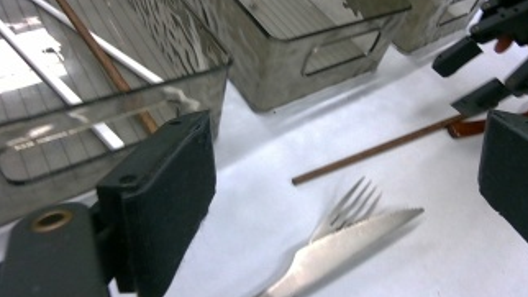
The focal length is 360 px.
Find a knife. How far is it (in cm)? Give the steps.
Location: (325, 256)
Edge pixels: (326, 237), (343, 265)
Size in pixels = √((343 - 326)² + (265 - 237)²) = 33 px
Physical size ≈ 1.9 cm
Distance from the camera = focal length × physical size / size in pixels = 360 × 1.9 / 33 = 20.7 cm
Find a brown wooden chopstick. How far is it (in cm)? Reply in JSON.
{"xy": [115, 76], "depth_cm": 26.0}
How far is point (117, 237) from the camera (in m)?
0.064
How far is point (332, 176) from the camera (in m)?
0.266
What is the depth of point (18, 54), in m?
0.256
